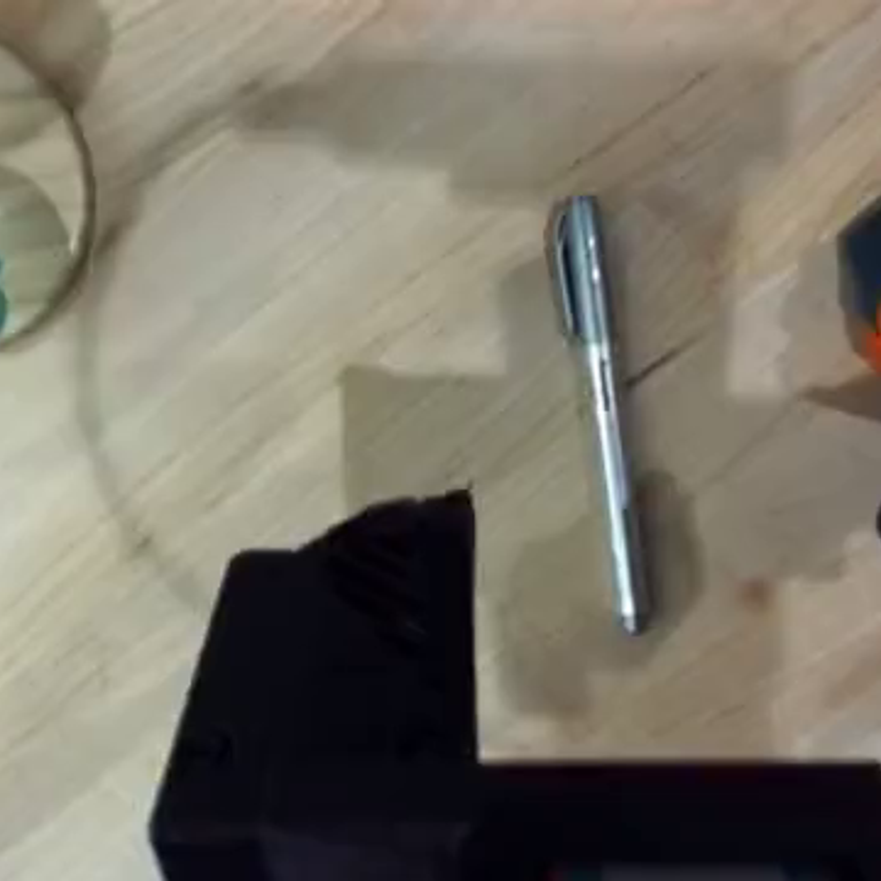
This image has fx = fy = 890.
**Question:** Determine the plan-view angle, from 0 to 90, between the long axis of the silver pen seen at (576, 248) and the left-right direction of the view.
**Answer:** 78 degrees

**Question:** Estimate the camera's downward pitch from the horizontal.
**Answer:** 80 degrees

